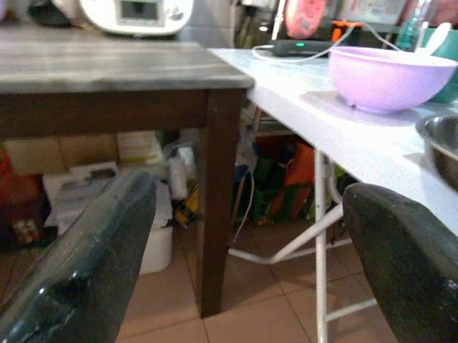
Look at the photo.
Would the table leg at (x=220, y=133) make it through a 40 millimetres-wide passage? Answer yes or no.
No
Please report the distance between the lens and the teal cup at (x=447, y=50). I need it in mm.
I'd say 382 millimetres.
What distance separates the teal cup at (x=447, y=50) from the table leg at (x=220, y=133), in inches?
About 13.9 inches.
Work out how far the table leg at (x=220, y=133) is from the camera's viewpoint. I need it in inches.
I'd estimate 21.1 inches.
